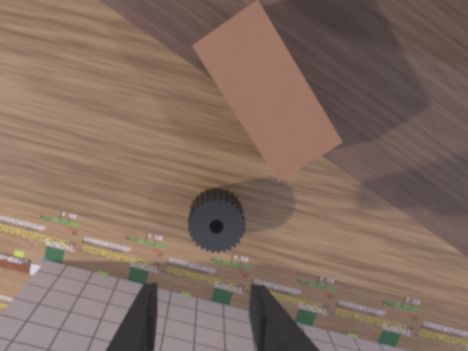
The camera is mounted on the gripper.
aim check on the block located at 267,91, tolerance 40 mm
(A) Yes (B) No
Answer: (B)
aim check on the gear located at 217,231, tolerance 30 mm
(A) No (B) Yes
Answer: (B)
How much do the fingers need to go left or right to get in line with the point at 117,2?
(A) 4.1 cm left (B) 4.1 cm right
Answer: (A)
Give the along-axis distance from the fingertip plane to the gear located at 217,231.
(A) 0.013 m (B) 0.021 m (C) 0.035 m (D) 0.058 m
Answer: (D)
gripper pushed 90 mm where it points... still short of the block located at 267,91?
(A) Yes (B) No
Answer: (B)
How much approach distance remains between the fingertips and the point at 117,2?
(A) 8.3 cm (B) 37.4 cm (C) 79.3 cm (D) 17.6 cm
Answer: (A)
